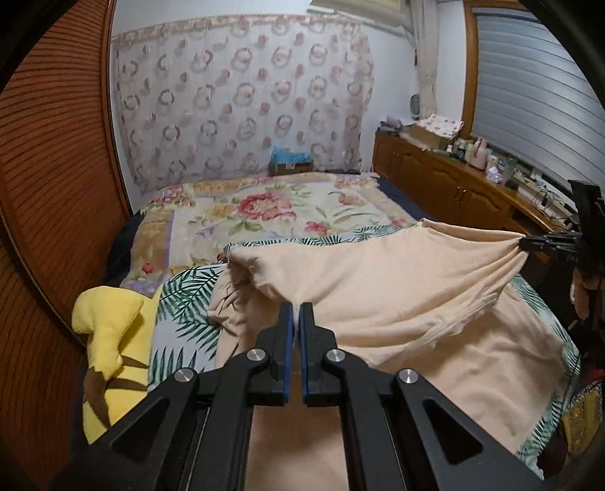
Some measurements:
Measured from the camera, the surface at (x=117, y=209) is 2.7 ft away.
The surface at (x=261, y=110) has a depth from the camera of 5.3 ft.
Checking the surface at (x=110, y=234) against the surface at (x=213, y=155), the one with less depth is the surface at (x=110, y=234).
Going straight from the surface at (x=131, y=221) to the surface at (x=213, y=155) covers 3.6 ft.
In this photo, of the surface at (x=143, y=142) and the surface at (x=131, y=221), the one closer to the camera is the surface at (x=131, y=221).
